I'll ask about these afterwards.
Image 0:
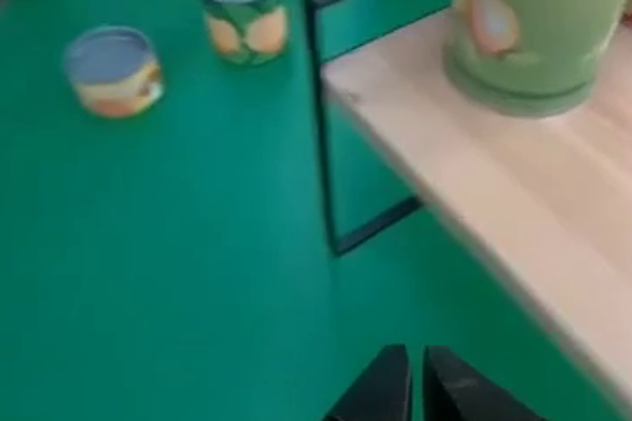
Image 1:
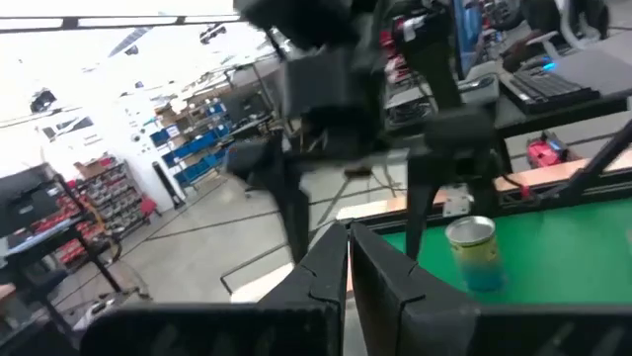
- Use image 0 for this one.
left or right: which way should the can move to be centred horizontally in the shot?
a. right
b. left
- a
